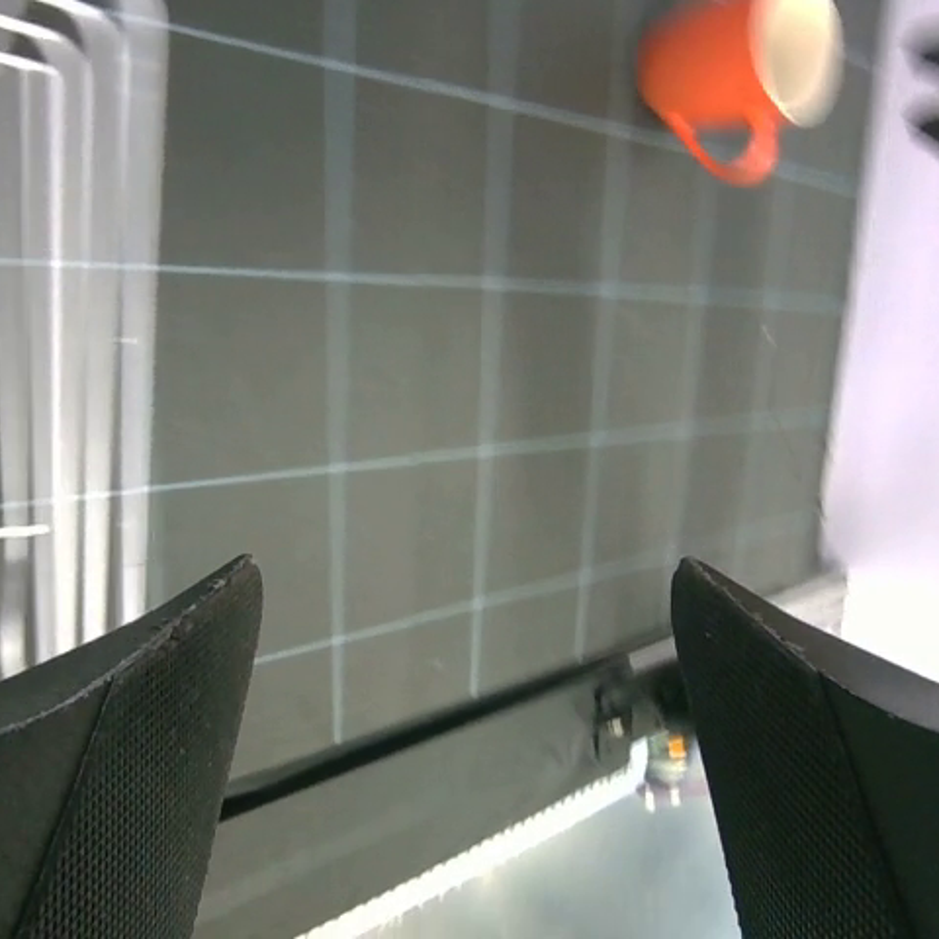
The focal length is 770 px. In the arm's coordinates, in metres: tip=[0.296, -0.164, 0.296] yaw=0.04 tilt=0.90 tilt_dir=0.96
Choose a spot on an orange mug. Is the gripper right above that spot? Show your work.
Orange mug: pixel (722, 63)
Spot straight below the gripper: (111, 414)
Gap right in the picture ≈ 0.347 m
Gap up in the picture ≈ 0.200 m
Picture right, in the arm's axes = (cos(yaw), sin(yaw)) = (cos(0.04), sin(0.04)) = (0.999, 0.040)
Picture up, in the arm's axes = (-sin(yaw), cos(yaw)) = (-0.040, 0.999)
Move = gap right × picture right + gap up × picture up = 0.347 × (0.999, 0.040) + 0.200 × (-0.040, 0.999) = (0.339, 0.214) m
New position = tip + move = (0.296, -0.164) + (0.339, 0.214) = (0.635, 0.050) m
Distance to move = √(0.339² + 0.214²) = 0.401 m
Lined up (within 0.02 m)? 0.401 ≥ 0.02, so no
